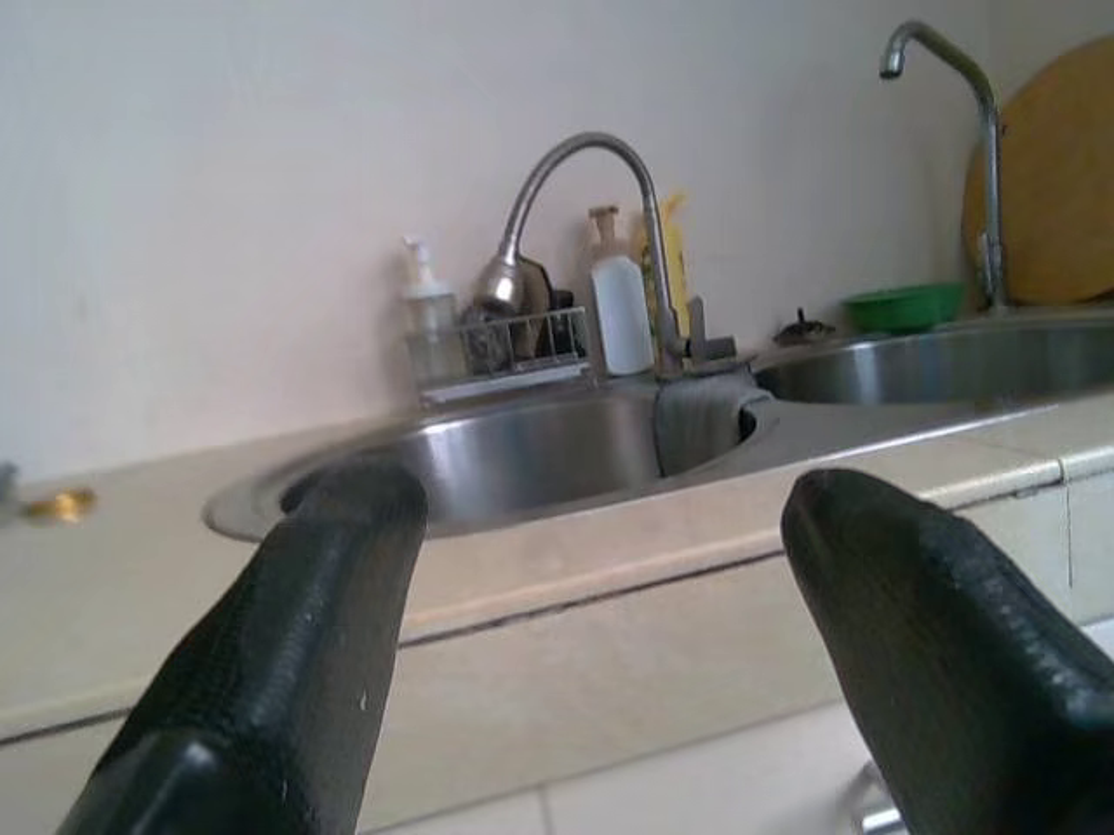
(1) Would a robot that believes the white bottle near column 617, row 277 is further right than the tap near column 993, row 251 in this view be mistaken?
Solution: yes
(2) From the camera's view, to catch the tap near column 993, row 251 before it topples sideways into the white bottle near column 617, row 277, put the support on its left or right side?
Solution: left
